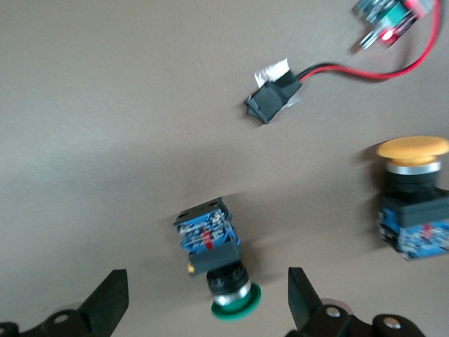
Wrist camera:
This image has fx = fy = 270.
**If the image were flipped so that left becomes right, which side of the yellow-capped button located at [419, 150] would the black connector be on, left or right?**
right

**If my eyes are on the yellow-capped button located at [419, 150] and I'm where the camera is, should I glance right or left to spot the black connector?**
left

